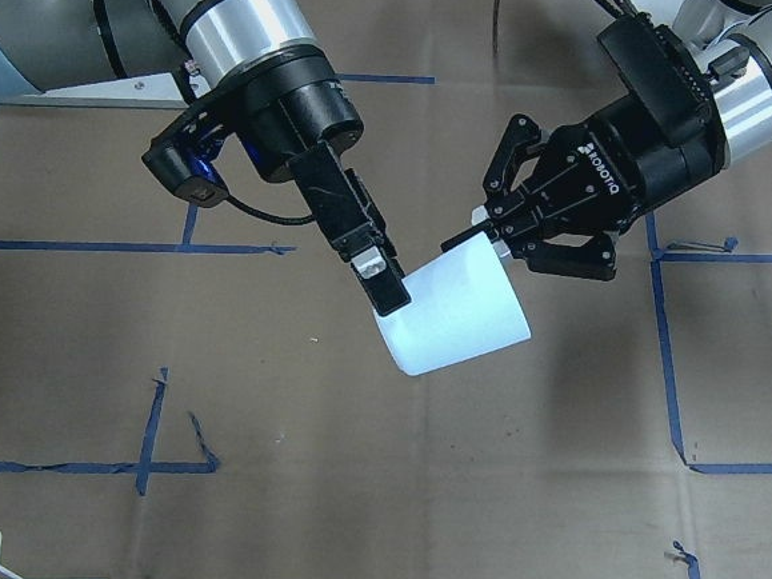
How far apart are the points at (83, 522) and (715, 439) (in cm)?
57.7
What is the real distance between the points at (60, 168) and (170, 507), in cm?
41.3
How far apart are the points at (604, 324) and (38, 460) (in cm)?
54.7
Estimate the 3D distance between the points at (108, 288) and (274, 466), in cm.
26.2
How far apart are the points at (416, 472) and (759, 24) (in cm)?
48.0
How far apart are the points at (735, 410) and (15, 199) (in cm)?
77.7
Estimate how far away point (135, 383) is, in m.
0.882
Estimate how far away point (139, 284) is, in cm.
93.9
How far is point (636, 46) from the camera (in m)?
0.538
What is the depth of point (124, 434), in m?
0.858
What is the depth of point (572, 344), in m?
0.926
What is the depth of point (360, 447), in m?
0.864
